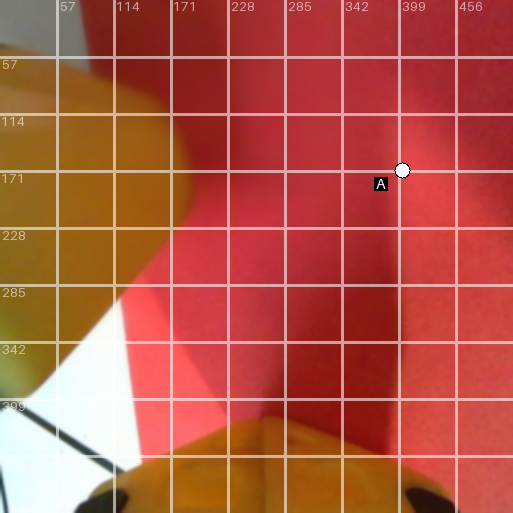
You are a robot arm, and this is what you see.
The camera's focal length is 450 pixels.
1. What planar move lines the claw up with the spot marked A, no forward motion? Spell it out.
Two centimetres to the right, six centimetres up
